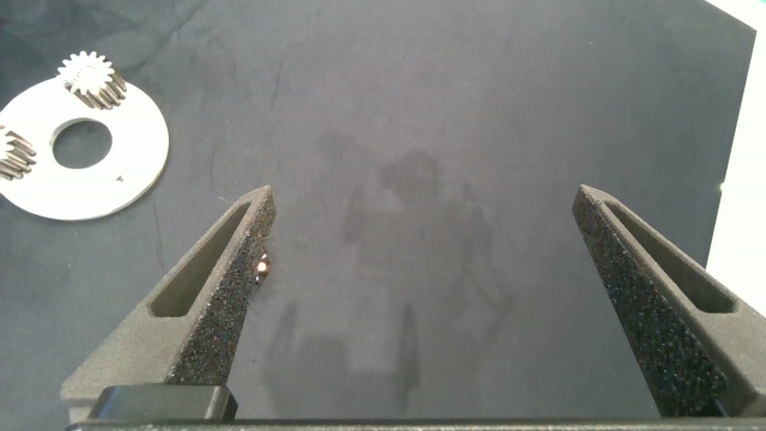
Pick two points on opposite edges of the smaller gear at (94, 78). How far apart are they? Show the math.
Real span ≈ 3.9 cm
Edge pixels: (77, 96), (110, 63)
Apparent span = √((110 − 77)² + (96 − 63)²) = 47 px
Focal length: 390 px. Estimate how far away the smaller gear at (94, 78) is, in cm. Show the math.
Depth = focal length × real span ÷ apparent span = 390 × 3.9 ÷ 47 = 32.4 cm
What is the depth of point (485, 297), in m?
0.375
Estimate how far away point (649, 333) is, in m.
0.088
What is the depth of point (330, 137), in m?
0.391
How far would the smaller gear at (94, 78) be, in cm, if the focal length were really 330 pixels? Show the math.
Depth = focal length × real span ÷ apparent span = 330 × 3.9 ÷ 47 = 27.4 cm
